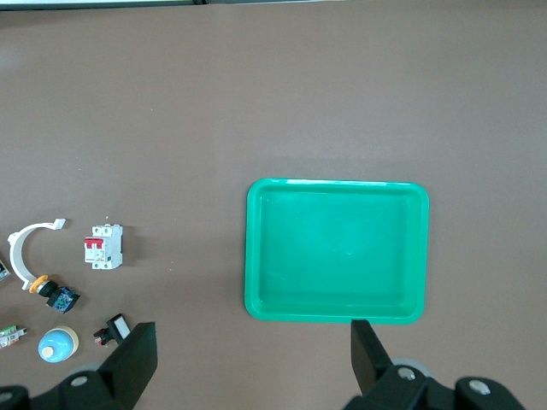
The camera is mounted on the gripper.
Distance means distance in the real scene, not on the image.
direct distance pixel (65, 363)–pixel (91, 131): 0.460 m.
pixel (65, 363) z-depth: 0.650 m.
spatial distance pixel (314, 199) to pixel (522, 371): 0.525 m.
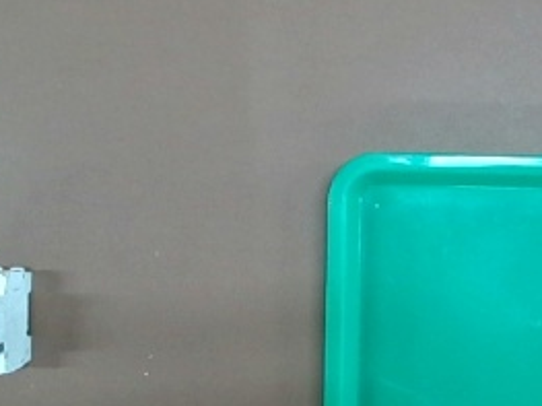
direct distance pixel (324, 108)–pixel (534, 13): 0.182 m.
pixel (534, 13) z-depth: 0.606 m.
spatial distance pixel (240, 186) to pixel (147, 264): 0.099 m.
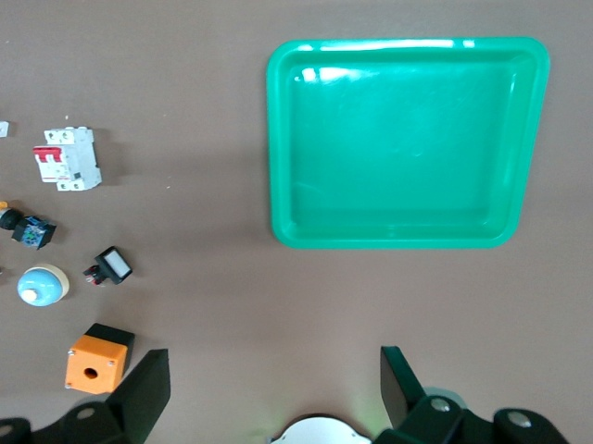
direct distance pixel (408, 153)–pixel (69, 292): 0.561 m.
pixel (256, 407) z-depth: 0.636 m.
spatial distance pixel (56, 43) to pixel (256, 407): 0.630 m.
